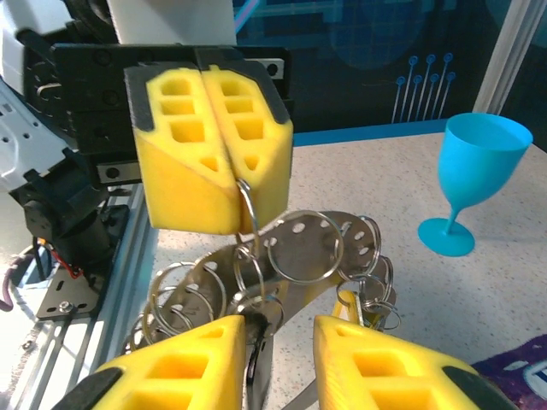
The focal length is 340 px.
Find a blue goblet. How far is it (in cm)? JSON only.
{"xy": [483, 149], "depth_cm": 33.1}
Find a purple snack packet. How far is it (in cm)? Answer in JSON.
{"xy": [517, 371], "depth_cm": 31.0}
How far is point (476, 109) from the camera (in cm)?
74.6
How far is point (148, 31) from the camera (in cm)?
14.4
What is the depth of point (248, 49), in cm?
16.0
